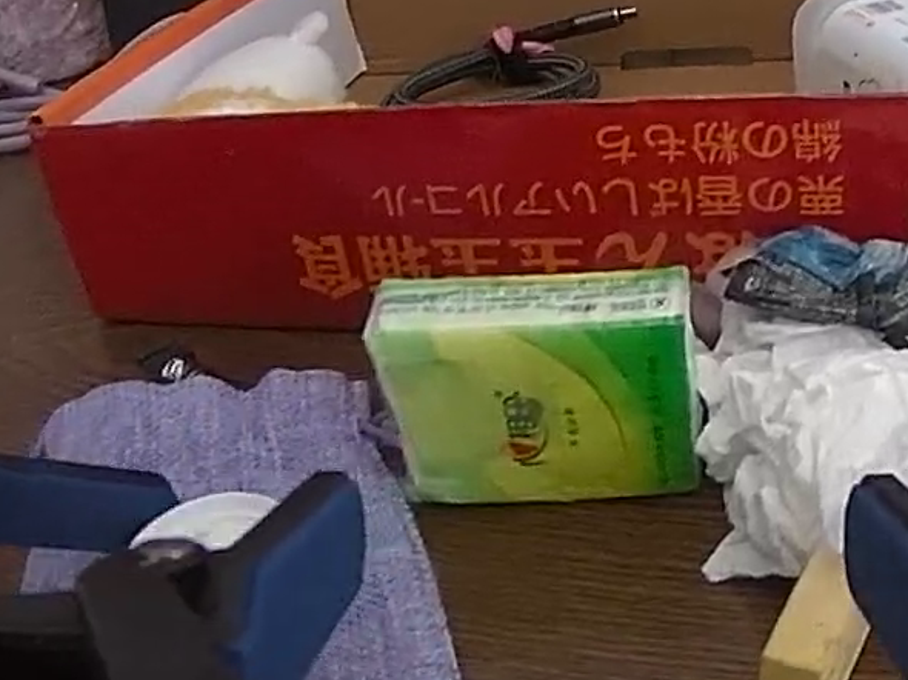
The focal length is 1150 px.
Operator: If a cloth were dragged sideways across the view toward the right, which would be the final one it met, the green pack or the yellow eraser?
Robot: The yellow eraser.
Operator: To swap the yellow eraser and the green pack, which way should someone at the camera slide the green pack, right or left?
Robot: Right.
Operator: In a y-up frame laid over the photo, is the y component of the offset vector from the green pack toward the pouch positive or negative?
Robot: Negative.
